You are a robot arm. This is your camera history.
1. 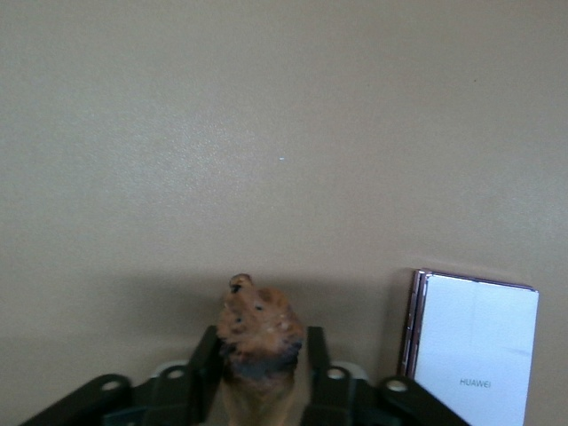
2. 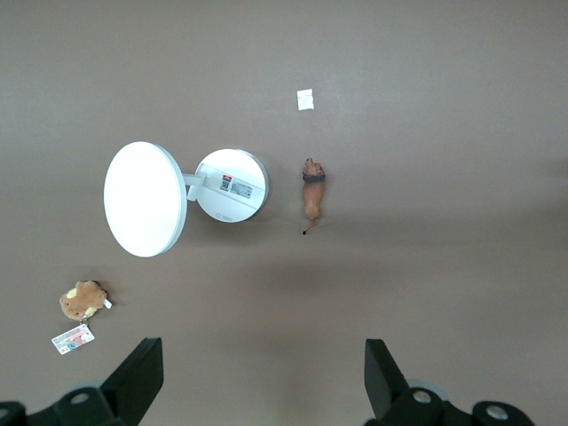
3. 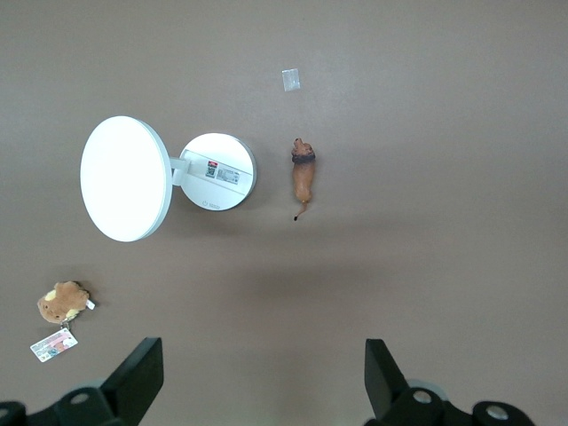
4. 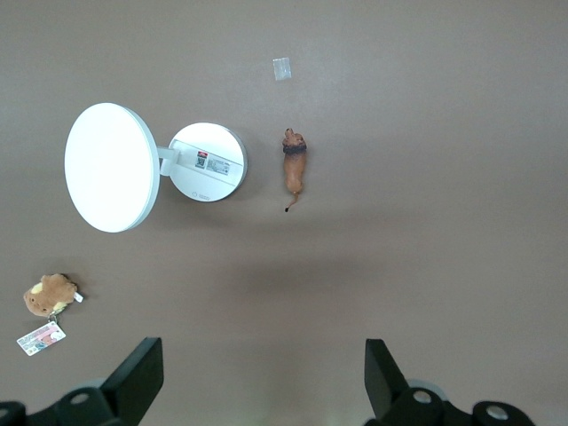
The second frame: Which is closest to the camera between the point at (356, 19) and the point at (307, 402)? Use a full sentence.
The nearer to the camera, of the point at (356, 19) and the point at (307, 402), is the point at (356, 19).

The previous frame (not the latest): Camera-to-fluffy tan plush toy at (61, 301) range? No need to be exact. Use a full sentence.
The fluffy tan plush toy at (61, 301) sits 58 cm from the camera.

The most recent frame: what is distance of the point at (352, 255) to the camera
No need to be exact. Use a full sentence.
The picture puts the point at (352, 255) at a depth of 56 cm.

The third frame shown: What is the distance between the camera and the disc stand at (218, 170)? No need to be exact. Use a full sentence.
Measured from the camera, the disc stand at (218, 170) is 52 cm away.

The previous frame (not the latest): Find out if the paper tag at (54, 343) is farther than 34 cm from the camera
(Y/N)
Y.

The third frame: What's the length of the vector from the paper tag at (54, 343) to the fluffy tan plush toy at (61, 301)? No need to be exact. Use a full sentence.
The distance separating the paper tag at (54, 343) and the fluffy tan plush toy at (61, 301) is roughly 11 cm.

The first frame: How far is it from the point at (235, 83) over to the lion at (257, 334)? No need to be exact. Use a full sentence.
In the real scene, the point at (235, 83) and the lion at (257, 334) are separated by 13 cm, point to point.

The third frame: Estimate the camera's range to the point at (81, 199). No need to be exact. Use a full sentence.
The estimated depth of the point at (81, 199) from the camera is 57 cm.

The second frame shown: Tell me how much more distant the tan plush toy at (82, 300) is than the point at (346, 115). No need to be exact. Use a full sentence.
Measured from the camera, the tan plush toy at (82, 300) sits behind the point at (346, 115) by 9 cm.

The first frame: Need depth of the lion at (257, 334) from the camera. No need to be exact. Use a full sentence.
Relative to the camera, the lion at (257, 334) sits at a depth of 13 cm.

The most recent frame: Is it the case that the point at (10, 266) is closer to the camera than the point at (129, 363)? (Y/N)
N.

